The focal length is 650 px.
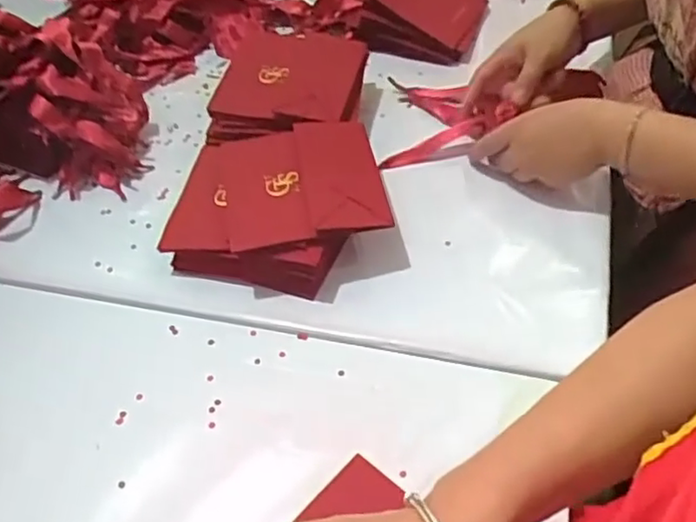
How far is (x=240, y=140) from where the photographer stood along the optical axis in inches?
25.20

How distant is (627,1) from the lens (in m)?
0.684

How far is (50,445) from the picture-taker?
0.500m

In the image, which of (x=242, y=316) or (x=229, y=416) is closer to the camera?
(x=229, y=416)

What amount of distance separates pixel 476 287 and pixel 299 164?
0.193m

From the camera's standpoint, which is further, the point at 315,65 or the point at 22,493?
the point at 315,65

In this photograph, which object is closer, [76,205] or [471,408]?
[471,408]

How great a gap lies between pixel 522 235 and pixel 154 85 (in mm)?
491

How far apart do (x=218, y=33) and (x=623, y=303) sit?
1.934ft

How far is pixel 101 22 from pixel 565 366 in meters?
0.716

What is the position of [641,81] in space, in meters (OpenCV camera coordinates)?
(0.301, -0.184, 0.663)

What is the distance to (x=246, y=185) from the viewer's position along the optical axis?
59.4 cm

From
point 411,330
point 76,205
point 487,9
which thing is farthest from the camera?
point 487,9

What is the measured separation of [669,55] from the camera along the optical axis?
1.996ft

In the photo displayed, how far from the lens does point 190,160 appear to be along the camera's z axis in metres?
0.703

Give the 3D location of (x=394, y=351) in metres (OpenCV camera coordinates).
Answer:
(0.038, 0.074, 0.524)

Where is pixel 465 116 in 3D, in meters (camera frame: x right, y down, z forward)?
(0.126, -0.155, 0.695)

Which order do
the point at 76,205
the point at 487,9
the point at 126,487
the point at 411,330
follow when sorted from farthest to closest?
the point at 487,9, the point at 76,205, the point at 411,330, the point at 126,487

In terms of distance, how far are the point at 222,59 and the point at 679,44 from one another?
518 mm

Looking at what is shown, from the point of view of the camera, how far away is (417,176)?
662 millimetres

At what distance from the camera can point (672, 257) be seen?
0.608 m

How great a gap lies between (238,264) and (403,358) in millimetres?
162

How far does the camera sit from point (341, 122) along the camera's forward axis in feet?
2.041
